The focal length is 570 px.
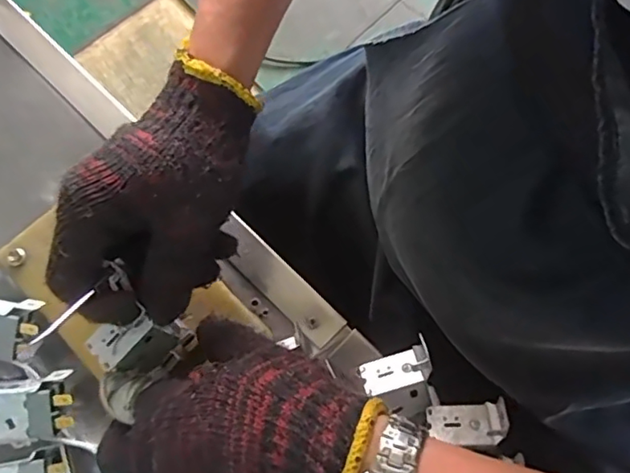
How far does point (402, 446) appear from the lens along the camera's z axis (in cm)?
24.5

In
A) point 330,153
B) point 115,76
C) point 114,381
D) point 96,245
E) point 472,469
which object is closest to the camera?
point 472,469

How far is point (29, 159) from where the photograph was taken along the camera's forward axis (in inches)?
16.30

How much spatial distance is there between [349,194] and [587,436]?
24.4 cm

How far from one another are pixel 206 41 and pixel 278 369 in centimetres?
17.0

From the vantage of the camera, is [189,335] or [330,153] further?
[330,153]

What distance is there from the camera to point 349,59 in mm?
499

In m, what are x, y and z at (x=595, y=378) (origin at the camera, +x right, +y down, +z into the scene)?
(0.160, 0.081, 0.324)

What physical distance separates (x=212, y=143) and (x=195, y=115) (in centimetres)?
1.6

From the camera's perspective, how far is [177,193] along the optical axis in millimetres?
272

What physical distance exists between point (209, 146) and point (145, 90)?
3.654 feet

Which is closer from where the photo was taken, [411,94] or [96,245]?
[96,245]

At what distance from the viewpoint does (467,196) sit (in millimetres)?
302

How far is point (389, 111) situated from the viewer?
0.381 m

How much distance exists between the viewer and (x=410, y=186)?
1.132ft

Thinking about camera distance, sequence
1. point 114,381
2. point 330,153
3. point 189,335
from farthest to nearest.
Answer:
point 330,153, point 189,335, point 114,381

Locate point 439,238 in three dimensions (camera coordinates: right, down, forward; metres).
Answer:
(0.072, 0.001, 0.330)

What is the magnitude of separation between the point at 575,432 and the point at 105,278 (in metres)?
0.309

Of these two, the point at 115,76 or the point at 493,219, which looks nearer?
the point at 493,219

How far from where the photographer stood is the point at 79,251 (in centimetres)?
26.8

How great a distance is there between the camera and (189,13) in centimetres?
133.0

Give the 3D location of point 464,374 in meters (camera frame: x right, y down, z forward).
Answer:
(0.103, 0.095, 0.391)

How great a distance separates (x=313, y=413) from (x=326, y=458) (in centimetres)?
2.1
